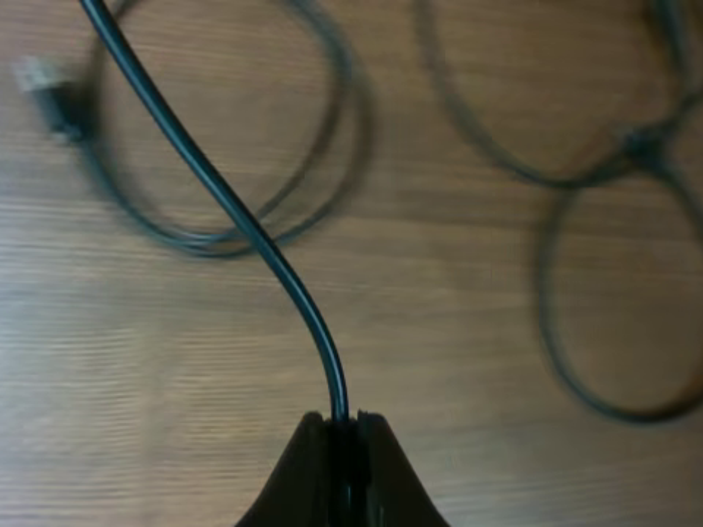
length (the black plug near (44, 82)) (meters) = 0.038
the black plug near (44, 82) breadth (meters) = 0.016
